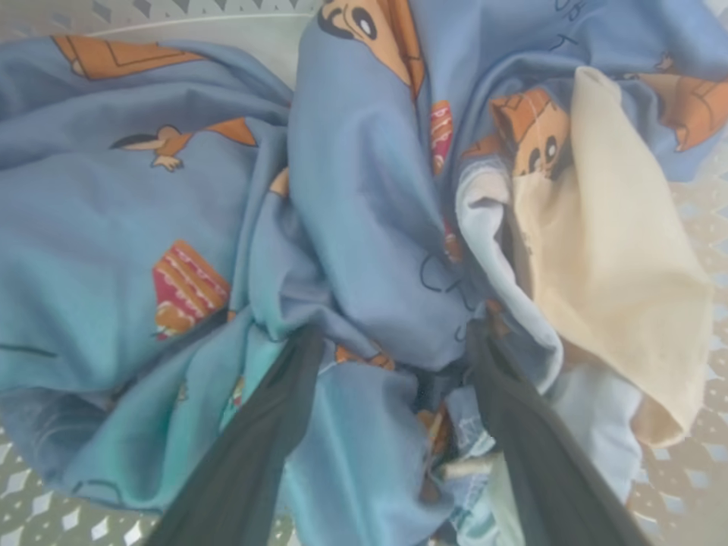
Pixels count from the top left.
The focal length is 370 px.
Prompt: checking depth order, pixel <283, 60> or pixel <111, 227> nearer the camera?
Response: Pixel <111, 227>

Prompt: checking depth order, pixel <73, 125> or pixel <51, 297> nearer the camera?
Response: Pixel <51, 297>

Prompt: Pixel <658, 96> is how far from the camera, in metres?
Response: 0.114 meters

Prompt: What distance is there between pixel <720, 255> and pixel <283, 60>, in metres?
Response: 0.173 meters

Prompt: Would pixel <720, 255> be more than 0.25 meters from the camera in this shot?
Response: No

